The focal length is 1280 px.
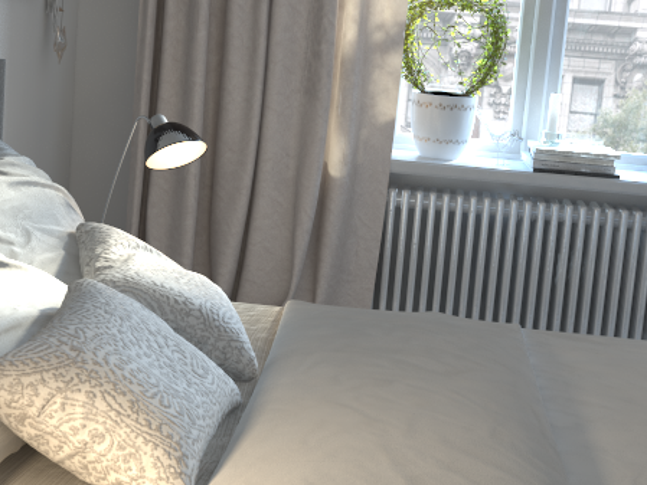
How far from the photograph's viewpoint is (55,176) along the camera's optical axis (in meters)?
4.16

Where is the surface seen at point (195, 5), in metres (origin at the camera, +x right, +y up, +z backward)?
(-0.39, 0.73, -3.89)

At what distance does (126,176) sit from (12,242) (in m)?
1.71

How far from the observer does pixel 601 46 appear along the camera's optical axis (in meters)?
4.22

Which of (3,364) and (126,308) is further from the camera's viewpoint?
(126,308)

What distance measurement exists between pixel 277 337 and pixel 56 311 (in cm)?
63

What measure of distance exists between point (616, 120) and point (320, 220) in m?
1.06

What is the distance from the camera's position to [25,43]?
12.2 feet

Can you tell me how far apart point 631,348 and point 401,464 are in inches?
43.7

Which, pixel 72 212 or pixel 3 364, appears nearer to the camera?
pixel 3 364

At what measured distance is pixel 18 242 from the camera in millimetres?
2636

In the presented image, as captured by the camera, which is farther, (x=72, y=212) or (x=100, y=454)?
(x=72, y=212)

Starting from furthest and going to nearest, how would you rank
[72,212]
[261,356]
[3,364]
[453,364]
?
[72,212] → [261,356] → [453,364] → [3,364]

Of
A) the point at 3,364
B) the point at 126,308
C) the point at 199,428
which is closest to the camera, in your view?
the point at 3,364

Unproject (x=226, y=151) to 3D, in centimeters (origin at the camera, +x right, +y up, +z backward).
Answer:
(-30, 29, -399)

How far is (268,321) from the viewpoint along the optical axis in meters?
2.88

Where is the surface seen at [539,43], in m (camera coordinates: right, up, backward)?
(0.71, 0.65, -4.19)

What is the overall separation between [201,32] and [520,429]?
214 cm

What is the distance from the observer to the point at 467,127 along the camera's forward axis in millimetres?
4113

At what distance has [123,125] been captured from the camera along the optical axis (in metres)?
4.28

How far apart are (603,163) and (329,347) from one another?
185cm

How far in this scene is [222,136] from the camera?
3993mm

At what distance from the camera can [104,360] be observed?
6.22 feet
